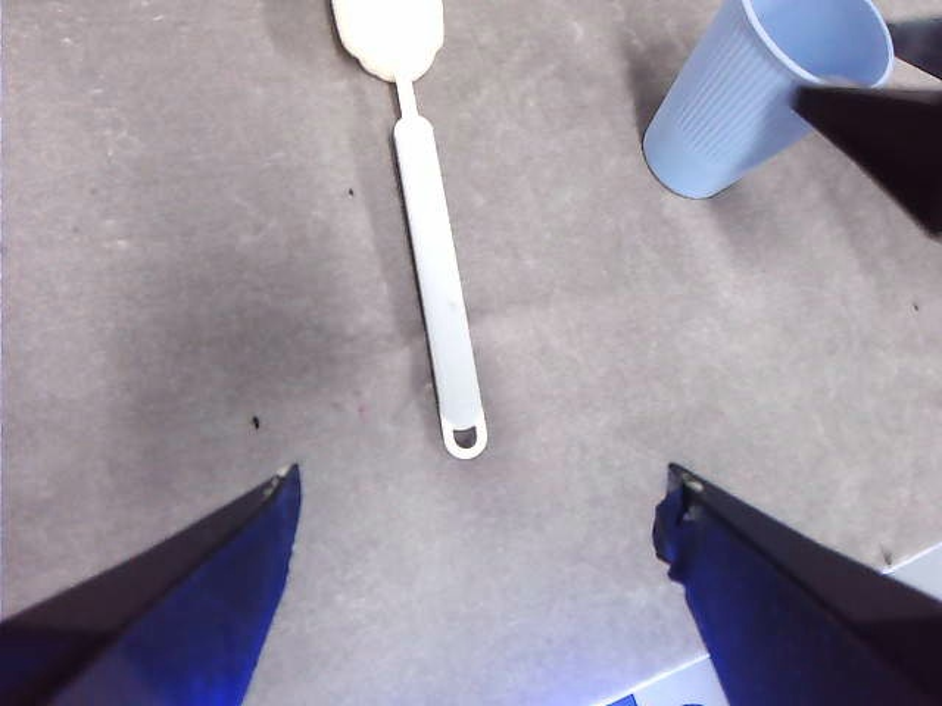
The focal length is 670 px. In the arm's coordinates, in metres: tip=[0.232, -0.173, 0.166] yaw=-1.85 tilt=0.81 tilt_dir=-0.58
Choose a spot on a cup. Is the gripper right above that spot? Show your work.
Cup: at (751, 87)
Going straight down, the gripper lands at: (370, 569)
Offset right in the picture ≈ 0.149 m
Offset up in the picture ≈ 0.205 m
Picture right, in the arm's axes = (cos(yaw), sin(yaw)) = (cos(-1.85), sin(-1.85)) = (-0.276, -0.961)
Picture up, in the arm's axes = (-sin(yaw), cos(yaw)) = (0.961, -0.276)
Move = offset right · picture right + offset up · picture up = 0.149 · (-0.276, -0.961) + 0.205 · (0.961, -0.276) = (0.156, -0.200) m
Target = tip + move = (0.232, -0.173) + (0.156, -0.200) = (0.388, -0.373) m
Distance to move = √(0.156² + (-0.200)²) = 0.254 m
Lined up (within 0.02 m)? 0.254 ≥ 0.02, so no
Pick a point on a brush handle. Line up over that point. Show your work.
Brush handle: at (440, 278)
Going straight down, the gripper lands at: (370, 569)
Offset right in the picture ≈ 0.022 m
Offset up in the picture ≈ 0.126 m
Picture right, in the arm's axes = (cos(yaw), sin(yaw)) = (cos(-1.85), sin(-1.85)) = (-0.276, -0.961)
Picture up, in the arm's axes = (-sin(yaw), cos(yaw)) = (0.961, -0.276)
Move = offset right · picture right + offset up · picture up = 0.022 · (-0.276, -0.961) + 0.126 · (0.961, -0.276) = (0.115, -0.056) m
Target = tip + move = (0.232, -0.173) + (0.115, -0.056) = (0.347, -0.229) m
Distance to move = √(0.115² + (-0.056)²) = 0.128 m
Lined up before the move (within 0.02 m)? 0.128 ≥ 0.02, so no
